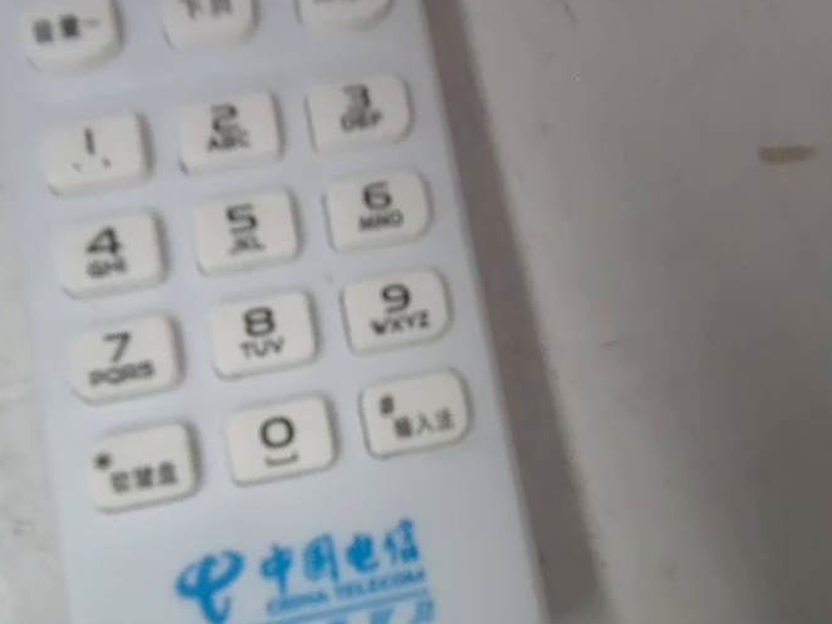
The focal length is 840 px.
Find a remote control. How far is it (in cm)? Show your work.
Location: (263, 286)
Edges: (26, 248), (472, 184)
Span in the image = sqrt((472 - 26)**2 + (248 - 184)**2) = 451 px
True span ~ 5.1 cm
Depth = focal length * true span / span in the image = 840 * 5.1 / 451 = 9.5 cm
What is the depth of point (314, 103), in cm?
9.9
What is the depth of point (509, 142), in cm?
11.4
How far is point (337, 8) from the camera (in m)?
0.10
